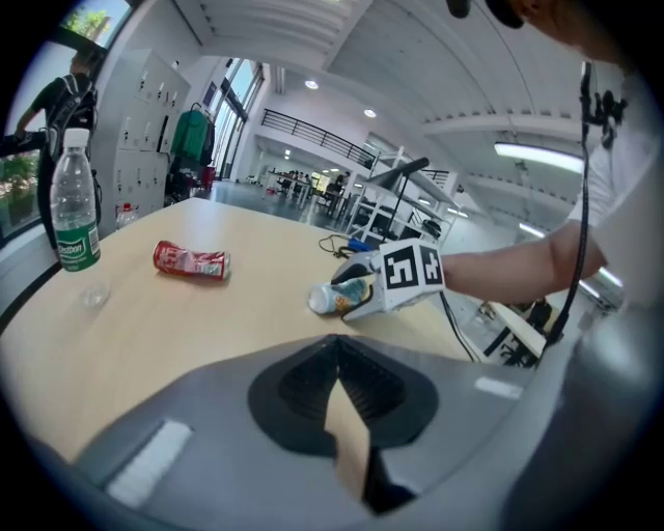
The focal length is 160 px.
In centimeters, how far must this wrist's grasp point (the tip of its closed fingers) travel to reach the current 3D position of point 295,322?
16.4

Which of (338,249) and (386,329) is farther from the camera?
(338,249)

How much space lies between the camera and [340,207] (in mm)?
4604

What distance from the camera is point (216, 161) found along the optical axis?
3480mm

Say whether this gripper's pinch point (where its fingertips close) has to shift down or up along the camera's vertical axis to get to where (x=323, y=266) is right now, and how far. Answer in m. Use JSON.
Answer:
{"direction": "up", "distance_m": 0.033}

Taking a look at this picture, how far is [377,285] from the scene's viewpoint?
10.25 inches

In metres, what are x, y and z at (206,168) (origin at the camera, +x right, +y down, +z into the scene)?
(-2.602, -1.863, 2.398)

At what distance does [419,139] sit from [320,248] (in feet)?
10.715

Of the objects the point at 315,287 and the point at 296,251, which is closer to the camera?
the point at 315,287

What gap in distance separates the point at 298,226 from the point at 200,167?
327.2 centimetres

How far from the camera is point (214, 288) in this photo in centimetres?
23.1

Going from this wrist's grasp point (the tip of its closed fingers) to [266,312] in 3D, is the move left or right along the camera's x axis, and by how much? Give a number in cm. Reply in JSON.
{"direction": "left", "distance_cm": 12.1}

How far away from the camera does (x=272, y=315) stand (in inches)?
9.44

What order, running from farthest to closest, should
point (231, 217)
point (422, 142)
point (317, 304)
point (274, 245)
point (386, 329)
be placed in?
point (422, 142), point (231, 217), point (274, 245), point (386, 329), point (317, 304)

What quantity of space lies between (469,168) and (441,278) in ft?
13.505

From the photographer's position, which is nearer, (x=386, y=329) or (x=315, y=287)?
(x=315, y=287)

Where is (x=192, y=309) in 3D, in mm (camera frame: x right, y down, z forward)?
(-209, 74, 177)

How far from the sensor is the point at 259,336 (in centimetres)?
19.8

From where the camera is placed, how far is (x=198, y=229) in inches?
14.73

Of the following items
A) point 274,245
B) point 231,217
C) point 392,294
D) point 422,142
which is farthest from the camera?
point 422,142

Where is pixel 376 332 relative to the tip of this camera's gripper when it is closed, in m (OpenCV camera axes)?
(0.078, 0.097, 0.188)

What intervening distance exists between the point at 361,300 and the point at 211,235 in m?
0.439

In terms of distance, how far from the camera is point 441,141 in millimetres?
2141

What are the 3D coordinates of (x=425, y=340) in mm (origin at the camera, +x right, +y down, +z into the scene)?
(223, 199, 324)

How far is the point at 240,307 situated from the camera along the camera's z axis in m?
0.225

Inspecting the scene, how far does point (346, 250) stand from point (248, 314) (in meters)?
0.528

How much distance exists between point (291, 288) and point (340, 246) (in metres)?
0.410
